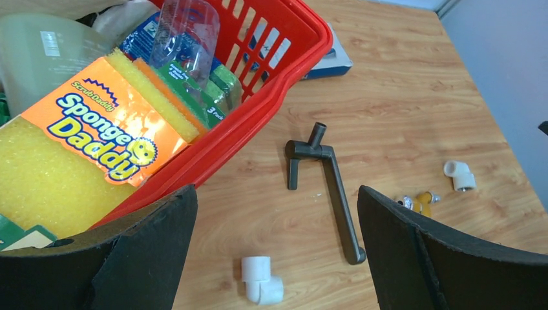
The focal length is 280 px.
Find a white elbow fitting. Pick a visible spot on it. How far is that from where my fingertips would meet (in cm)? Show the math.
Where the fingertips would meet: at (276, 190), depth ≈ 14.9 cm
White elbow fitting: at (263, 284), depth ≈ 34.2 cm
Ahead = object depth − fingertip depth = 34.2 − 14.9 = 19.3 cm
Right of the fingertips ≈ -1.8 cm
Down from the fingertips ≈ 13.9 cm
Total distance = √(ahead² + right² + down²) = √(19.3² + (-1.8)² + 13.9²) = 23.9 cm
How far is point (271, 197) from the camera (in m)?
0.427
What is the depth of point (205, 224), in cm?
37.9
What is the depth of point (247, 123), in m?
0.183
